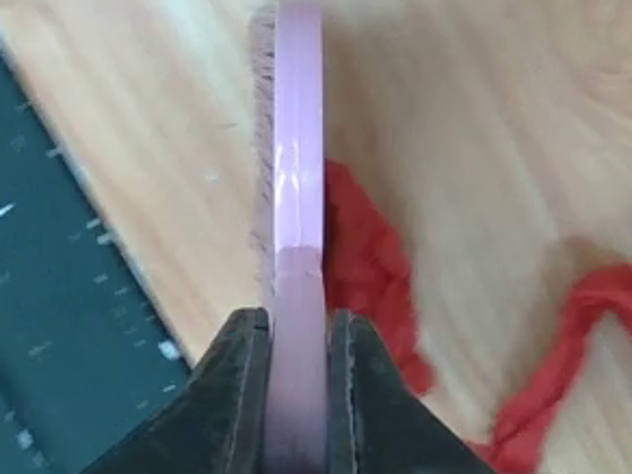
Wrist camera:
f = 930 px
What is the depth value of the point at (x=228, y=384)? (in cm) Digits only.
10.7
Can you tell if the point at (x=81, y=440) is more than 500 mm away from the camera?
No.
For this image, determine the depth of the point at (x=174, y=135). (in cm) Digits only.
28.9
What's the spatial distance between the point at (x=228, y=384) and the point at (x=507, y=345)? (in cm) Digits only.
19.6
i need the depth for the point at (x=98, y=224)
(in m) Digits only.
0.298
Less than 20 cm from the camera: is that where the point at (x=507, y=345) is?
No.
